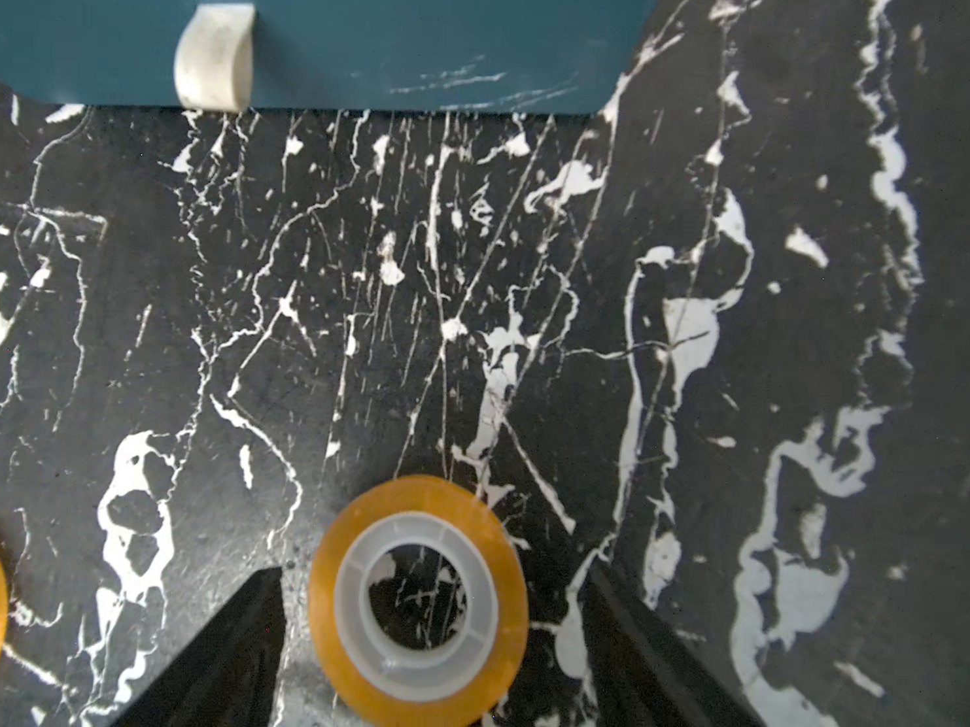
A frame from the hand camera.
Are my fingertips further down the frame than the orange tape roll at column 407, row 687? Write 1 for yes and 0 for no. 0
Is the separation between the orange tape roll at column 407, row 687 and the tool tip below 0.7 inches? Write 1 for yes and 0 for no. 0
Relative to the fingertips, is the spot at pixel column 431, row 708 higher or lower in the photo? lower
